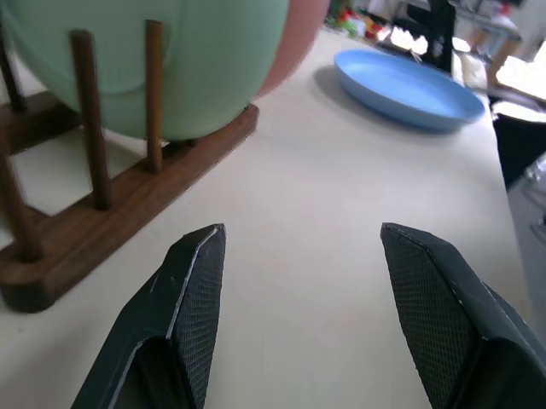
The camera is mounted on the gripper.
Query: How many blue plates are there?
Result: There is one blue plate.
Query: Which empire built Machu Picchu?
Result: The Inca Empire.
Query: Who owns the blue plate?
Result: Can't tell from the photo.
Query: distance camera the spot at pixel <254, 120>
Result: Relative to the camera, the spot at pixel <254, 120> sits at a depth of 11.0 inches.
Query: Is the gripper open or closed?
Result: The gripper is open.
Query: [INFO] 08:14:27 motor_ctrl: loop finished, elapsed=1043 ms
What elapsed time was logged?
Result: The logged elapsed time was 1043 ms.
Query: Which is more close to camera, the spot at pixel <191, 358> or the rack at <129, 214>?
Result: Comparing the spot at pixel <191, 358> with the rack at <129, 214>, the nearer to the camera is the spot at pixel <191, 358>.
